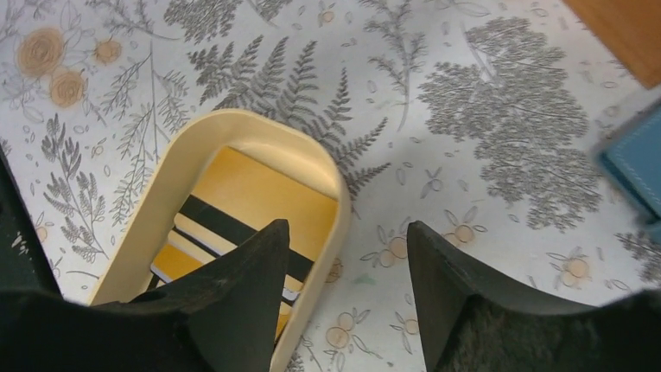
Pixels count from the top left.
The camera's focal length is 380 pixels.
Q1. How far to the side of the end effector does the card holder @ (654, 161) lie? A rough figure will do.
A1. 148mm right, roughly.

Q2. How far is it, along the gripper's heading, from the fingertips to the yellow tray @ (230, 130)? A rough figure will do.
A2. Approx. 79mm.

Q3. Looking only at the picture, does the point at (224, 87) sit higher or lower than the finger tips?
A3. In the picture, the point at (224, 87) appears higher than the finger tips.

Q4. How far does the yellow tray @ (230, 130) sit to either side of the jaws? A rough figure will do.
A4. Around 68mm left.

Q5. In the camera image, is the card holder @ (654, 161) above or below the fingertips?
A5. The card holder @ (654, 161) appears above the fingertips in the camera image.

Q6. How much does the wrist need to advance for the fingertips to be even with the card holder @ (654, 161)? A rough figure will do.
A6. It's 40mm.

